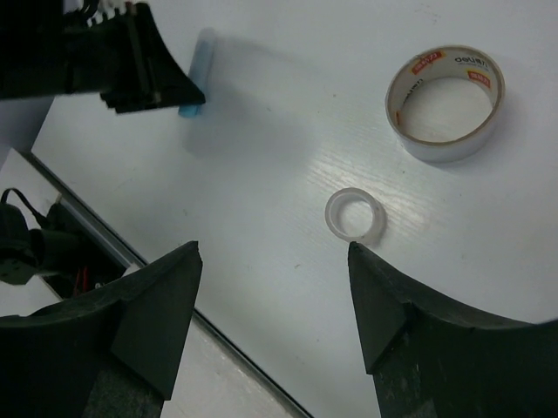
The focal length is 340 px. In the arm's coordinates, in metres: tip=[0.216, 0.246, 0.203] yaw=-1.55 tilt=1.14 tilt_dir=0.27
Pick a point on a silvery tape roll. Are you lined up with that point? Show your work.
Silvery tape roll: pixel (458, 61)
Spot straight below the gripper: (377, 265)
Gap right in the image ≈ 0.082 m
Gap up in the image ≈ 0.161 m
Image right, in the arm's axes = (cos(yaw), sin(yaw)) = (cos(-1.55), sin(-1.55)) = (0.021, -1.000)
Image up, in the arm's axes = (-sin(yaw), cos(yaw)) = (1.000, 0.021)
Move = gap right × image right + gap up × image up = 0.082 × (0.021, -1.000) + 0.161 × (1.000, 0.021) = (0.163, -0.079) m
Target = tip + move = (0.216, 0.246) + (0.163, -0.079) = (0.379, 0.167) m
Distance to move = √(0.163² + (-0.079)²) = 0.181 m
Lined up (within 0.02 m)? 0.181 ≥ 0.02, so no
